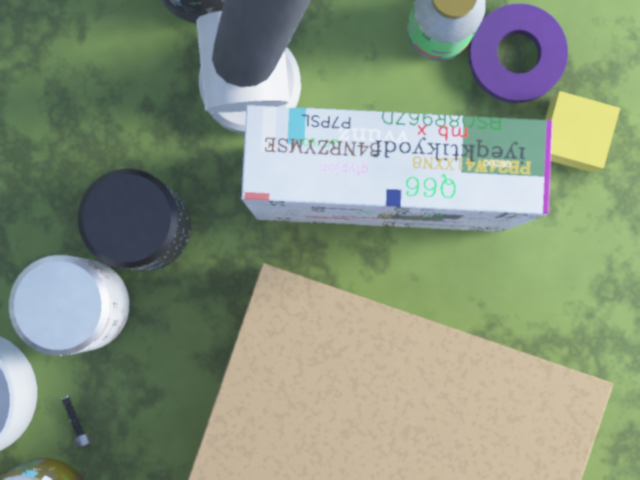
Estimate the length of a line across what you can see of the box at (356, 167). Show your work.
True size ≈ 17.7 cm
Opposite edges: (243, 162), (549, 177)
Apparent size = √((549 - 243)² + (177 - 162)²) = 306 px
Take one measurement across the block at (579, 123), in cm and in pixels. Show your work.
True size ≈ 5.1 cm
Opposite edges: (568, 165), (586, 99)
Apparent size = √((586 - 568)² + (165 - 99)²) = 68 px
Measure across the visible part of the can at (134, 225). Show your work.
True size ≈ 6.6 cm
Opposite edges: (134, 169), (134, 269)
Apparent size = 269 - 169 = 100 px
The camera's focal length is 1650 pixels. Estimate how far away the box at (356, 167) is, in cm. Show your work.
Depth = focal length · true size / apparent size = 1650 · 17.7 / 306 = 95.4 cm
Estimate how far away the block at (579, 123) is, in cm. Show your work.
Depth = focal length · true size / apparent size = 1650 · 5.1 / 68 = 123.8 cm
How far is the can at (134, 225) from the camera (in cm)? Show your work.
Depth = focal length · true size / apparent size = 1650 · 6.6 / 100 = 108.9 cm
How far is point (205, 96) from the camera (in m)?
1.08
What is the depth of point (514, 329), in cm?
120.5
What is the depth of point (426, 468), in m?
1.11
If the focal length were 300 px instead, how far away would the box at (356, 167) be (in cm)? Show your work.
Depth = focal length · true size / apparent size = 300 · 17.7 / 306 = 17.4 cm
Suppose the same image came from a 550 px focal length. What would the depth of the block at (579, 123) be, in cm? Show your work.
Depth = focal length · true size / apparent size = 550 · 5.1 / 68 = 41.2 cm
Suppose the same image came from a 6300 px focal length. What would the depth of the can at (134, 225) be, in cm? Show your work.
Depth = focal length · true size / apparent size = 6300 · 6.6 / 100 = 415.8 cm
